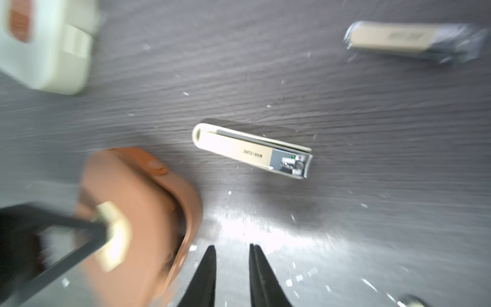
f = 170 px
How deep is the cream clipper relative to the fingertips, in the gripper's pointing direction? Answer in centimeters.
Approximately 4.5cm.
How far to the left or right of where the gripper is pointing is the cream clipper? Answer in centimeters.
Right 0.6cm.
